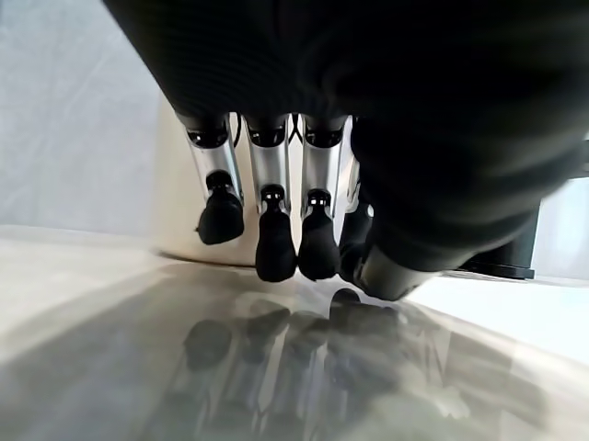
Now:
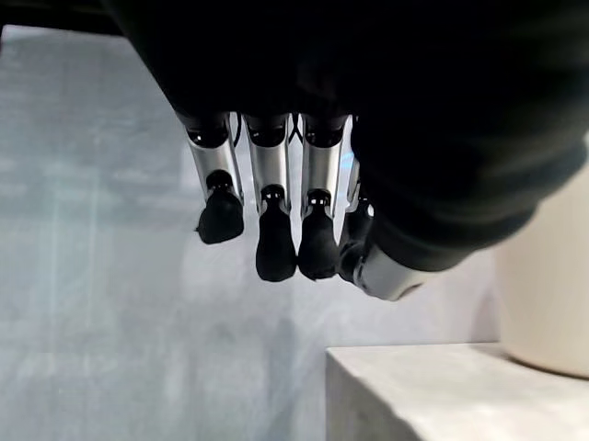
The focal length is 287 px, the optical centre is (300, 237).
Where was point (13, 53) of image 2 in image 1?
out of view
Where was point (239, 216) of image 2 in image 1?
on the gripper
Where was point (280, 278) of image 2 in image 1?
on the gripper
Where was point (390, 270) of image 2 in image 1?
on the gripper
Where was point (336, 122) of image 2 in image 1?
on the gripper
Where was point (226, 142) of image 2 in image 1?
on the gripper
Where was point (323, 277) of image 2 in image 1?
on the gripper
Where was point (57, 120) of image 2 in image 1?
out of view
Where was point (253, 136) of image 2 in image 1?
on the gripper
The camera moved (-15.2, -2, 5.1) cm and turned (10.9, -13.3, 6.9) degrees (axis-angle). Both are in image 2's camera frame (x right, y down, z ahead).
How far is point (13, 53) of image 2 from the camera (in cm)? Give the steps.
Match in image 1: out of view, so can't triangulate
Estimated depth ≈ 16.7 cm
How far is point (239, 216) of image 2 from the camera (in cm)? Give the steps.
Match in image 1: it moves with the camera, so can't triangulate
Estimated depth ≈ 12.2 cm
